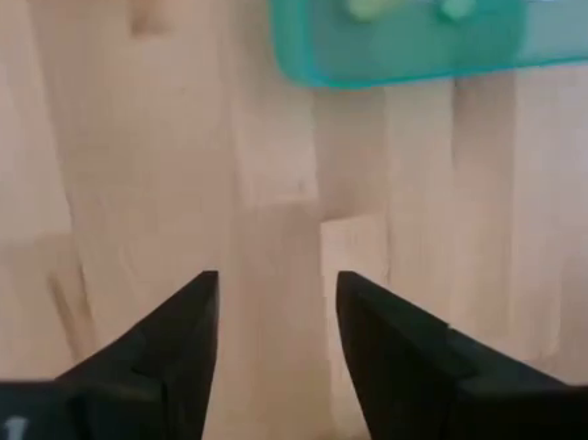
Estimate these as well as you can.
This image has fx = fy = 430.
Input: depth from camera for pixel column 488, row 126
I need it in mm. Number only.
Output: 286
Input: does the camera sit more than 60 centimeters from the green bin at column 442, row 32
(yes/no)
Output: no
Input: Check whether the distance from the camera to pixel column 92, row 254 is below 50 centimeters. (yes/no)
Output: yes
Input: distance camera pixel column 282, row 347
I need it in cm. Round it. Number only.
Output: 27
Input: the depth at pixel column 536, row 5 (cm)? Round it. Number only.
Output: 28
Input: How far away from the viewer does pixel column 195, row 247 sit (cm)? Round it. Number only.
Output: 24
